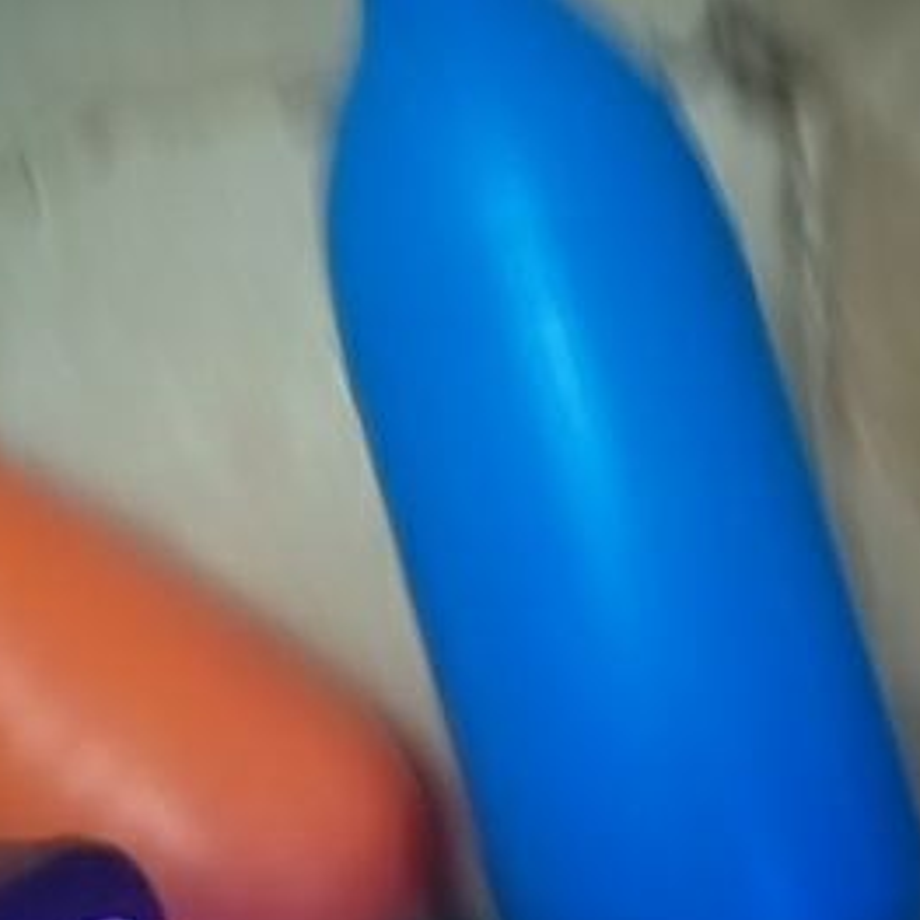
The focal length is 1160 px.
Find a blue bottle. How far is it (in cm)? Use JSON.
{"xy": [697, 830], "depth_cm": 7.7}
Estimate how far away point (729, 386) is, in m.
0.084
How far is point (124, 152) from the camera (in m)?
0.112
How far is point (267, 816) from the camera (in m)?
0.084
